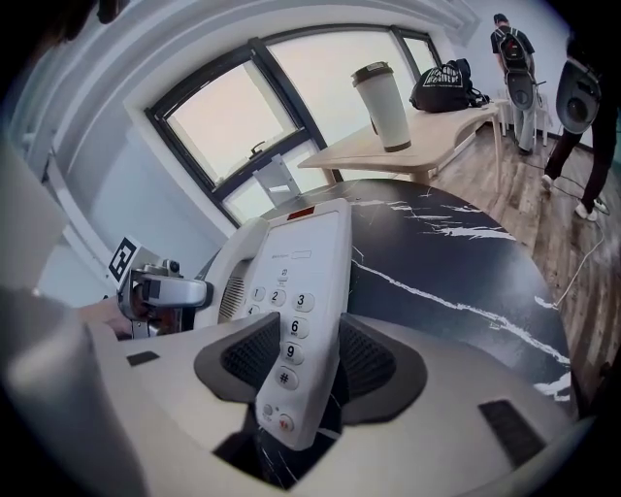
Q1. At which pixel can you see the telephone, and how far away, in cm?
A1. x=290, y=282, 11.4cm

